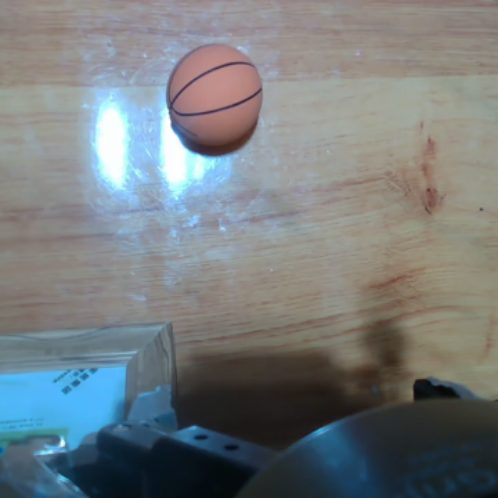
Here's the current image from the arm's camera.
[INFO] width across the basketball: 6 cm
